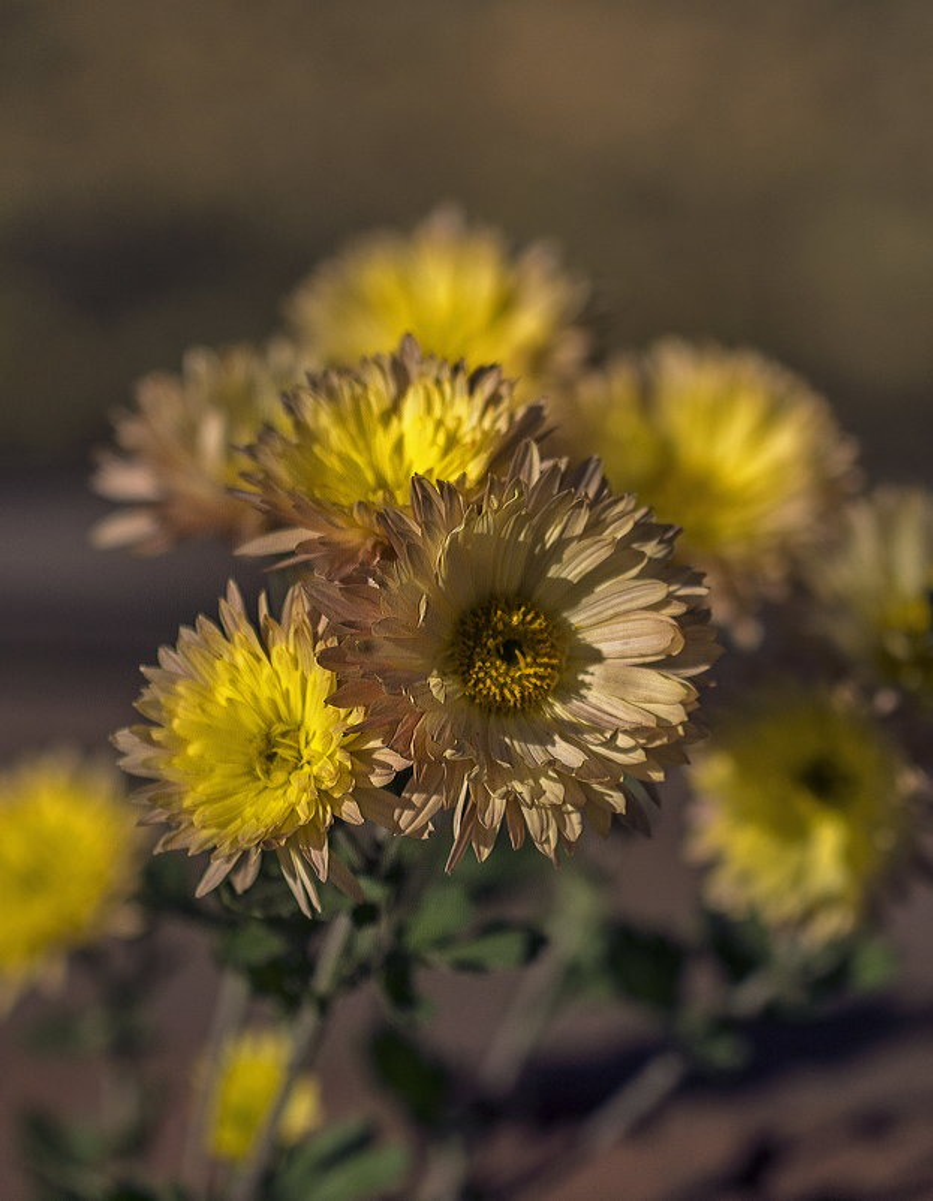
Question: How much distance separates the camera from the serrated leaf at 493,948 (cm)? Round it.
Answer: 26 cm.

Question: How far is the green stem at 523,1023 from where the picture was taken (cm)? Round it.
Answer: 36 cm.

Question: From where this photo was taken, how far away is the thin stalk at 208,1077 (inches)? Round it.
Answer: 12 in.

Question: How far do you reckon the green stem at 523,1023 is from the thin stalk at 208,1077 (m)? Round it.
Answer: 0.07 m.

